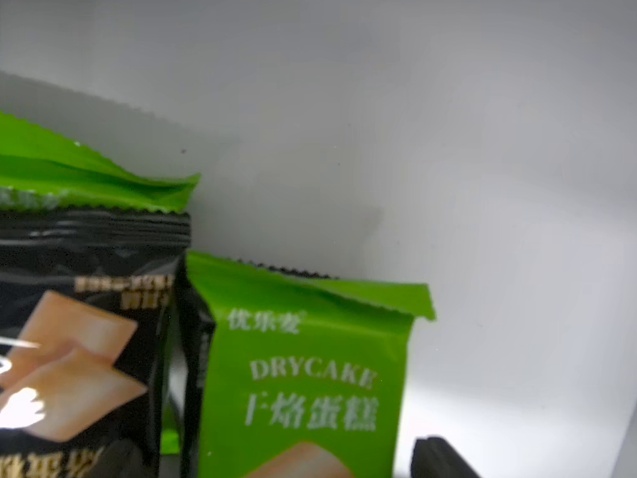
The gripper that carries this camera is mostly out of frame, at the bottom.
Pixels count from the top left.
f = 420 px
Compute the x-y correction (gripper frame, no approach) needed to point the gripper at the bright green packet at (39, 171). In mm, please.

51 left and 56 up

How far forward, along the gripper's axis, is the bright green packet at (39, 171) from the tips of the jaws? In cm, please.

2.8

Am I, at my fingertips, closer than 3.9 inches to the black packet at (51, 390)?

yes

